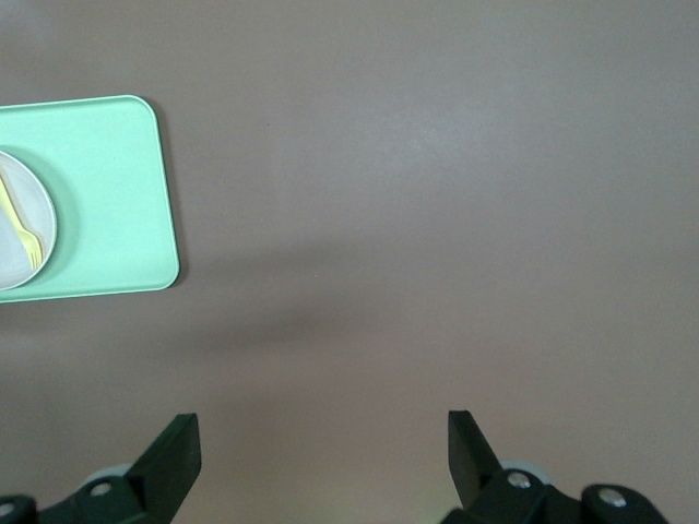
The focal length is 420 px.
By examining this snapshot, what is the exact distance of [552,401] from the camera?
0.628 meters

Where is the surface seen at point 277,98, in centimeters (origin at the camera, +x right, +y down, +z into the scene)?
(-9.8, -21.9, 55.8)

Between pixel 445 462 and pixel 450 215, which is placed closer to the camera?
pixel 450 215

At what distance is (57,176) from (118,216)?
0.322 feet

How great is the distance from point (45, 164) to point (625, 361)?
0.871 meters

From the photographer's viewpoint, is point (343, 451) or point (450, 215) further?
point (343, 451)

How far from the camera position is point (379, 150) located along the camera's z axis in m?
0.568

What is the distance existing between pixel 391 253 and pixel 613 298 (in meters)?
0.323

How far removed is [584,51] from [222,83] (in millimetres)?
474

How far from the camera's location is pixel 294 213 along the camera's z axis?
585 mm

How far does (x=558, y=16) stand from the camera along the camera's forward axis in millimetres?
533

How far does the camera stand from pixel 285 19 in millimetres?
540

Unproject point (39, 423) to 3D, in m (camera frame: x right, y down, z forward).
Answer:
(-0.485, 0.248, 0.650)

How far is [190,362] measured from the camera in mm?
628

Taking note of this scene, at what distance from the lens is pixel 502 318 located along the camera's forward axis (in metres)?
0.606

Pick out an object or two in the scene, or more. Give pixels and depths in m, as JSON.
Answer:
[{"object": "tray", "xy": [110, 197], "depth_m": 0.583}]

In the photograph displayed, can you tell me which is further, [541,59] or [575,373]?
[575,373]

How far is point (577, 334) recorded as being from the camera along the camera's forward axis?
1.996 ft
